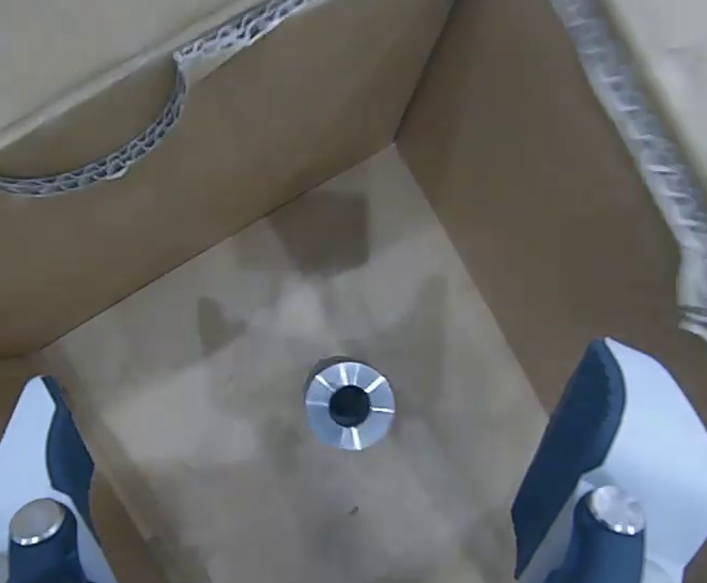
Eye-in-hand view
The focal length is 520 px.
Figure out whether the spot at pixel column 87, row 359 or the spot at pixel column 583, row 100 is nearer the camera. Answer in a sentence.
Comparing the spot at pixel column 583, row 100 with the spot at pixel column 87, row 359, the nearer to the camera is the spot at pixel column 583, row 100.
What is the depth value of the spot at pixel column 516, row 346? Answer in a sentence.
The range from the camera to the spot at pixel column 516, row 346 is 276 millimetres.
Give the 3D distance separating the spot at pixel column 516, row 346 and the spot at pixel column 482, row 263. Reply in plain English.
Straight-line distance, the spot at pixel column 516, row 346 to the spot at pixel column 482, row 263: 50 millimetres.
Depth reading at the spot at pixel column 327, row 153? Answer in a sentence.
The spot at pixel column 327, row 153 is at a depth of 239 millimetres.
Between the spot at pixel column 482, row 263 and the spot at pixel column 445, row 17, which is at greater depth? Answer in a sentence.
From the camera's viewpoint, the farther of the spot at pixel column 482, row 263 and the spot at pixel column 445, row 17 is the spot at pixel column 482, row 263.
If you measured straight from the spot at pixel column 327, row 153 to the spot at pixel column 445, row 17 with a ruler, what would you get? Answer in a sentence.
The spot at pixel column 327, row 153 and the spot at pixel column 445, row 17 sit about 80 millimetres from each other.
